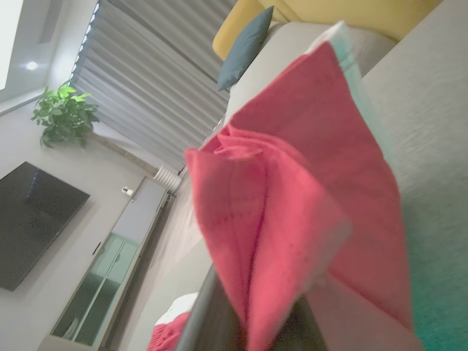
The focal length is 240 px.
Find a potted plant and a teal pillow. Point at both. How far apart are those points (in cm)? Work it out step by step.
Potted plant: pixel (62, 112), depth ≈ 278.5 cm
Teal pillow: pixel (246, 45), depth ≈ 144.4 cm
Gap in the image plane ≈ 220.8 cm
Depth gap = 278.5 - 144.4 = 134.1 cm
Distance = sqrt(gap in the image plane^2 + depth gap^2) = sqrt(220.8^2 + 134.1^2) = 258.3 cm
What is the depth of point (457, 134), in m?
0.145
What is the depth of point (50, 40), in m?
2.938
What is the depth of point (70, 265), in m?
2.156
